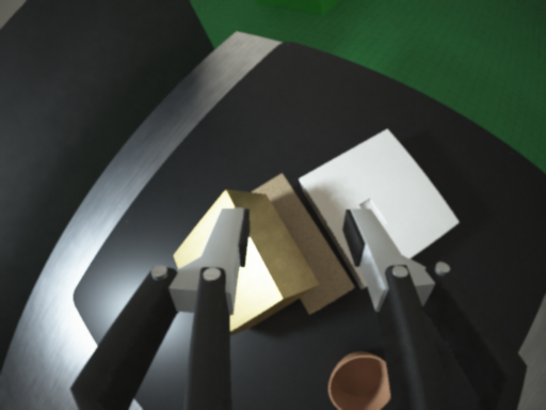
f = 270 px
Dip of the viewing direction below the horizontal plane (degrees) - 65°
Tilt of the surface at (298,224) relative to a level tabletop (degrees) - 0°
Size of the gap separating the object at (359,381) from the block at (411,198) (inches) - 2 inches
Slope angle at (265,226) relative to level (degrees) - 60°
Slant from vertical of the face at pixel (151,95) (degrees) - 0°
